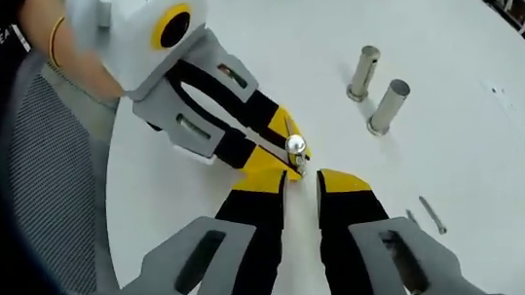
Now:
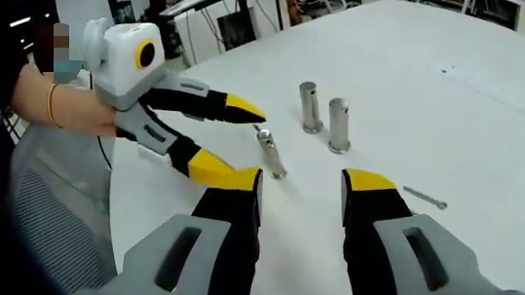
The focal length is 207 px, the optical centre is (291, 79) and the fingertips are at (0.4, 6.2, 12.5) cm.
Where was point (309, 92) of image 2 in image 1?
[370, 60]
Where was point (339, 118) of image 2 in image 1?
[392, 102]
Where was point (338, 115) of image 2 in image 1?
[393, 99]
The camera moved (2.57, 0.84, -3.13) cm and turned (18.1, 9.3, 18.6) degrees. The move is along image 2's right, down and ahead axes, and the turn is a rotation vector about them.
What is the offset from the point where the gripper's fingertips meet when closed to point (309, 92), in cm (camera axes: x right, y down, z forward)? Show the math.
Match in image 1: (370, 60)
Lens distortion: too large to triangulate
Estimated depth ≈ 22.8 cm
Right of the camera = (x - centre x) × depth / focal length = (309 - 291) × 22.8 / 207 = 2.0 cm
Down from the camera = (y - centre y) × depth / focal length = (92 - 79) × 22.8 / 207 = 1.4 cm
Offset = (right, down, depth) - fingertips = (2.0, 1.4, 22.8) - (0.4, 6.2, 12.5) = (1.6, -4.8, 10.3) cm
Between the fingers? no
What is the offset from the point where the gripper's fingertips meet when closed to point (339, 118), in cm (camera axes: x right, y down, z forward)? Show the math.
Match in image 1: (392, 102)
Lens distortion: too large to triangulate
Estimated depth ≈ 19.6 cm
Right of the camera = (x - centre x) × depth / focal length = (339 - 291) × 19.6 / 207 = 4.5 cm
Down from the camera = (y - centre y) × depth / focal length = (118 - 79) × 19.6 / 207 = 3.7 cm
Offset = (right, down, depth) - fingertips = (4.5, 3.7, 19.6) - (0.4, 6.2, 12.5) = (4.1, -2.5, 7.1) cm
Between the fingers? no
